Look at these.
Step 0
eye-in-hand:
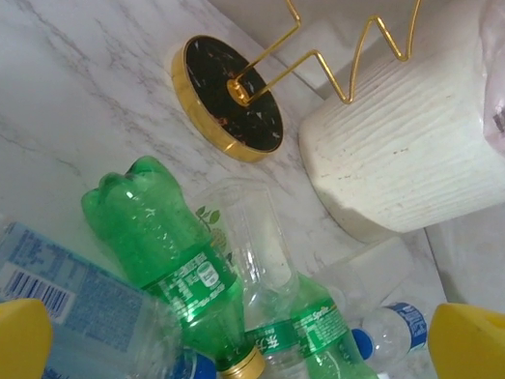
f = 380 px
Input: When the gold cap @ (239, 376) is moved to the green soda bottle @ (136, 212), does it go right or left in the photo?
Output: left
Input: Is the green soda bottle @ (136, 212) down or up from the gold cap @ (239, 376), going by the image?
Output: up
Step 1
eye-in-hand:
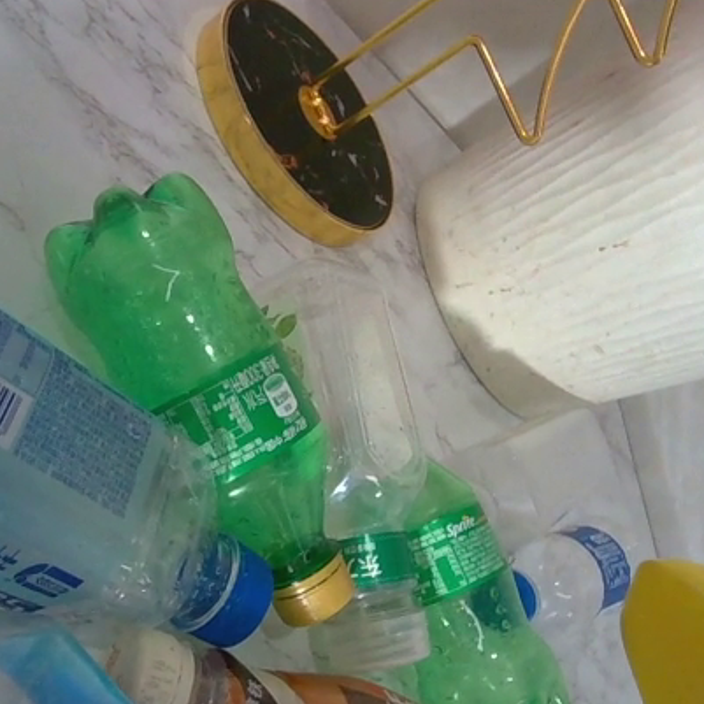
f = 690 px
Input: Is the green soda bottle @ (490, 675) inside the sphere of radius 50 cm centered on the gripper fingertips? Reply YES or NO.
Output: YES
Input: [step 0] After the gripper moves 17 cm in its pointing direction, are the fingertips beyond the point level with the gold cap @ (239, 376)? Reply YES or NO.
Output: YES
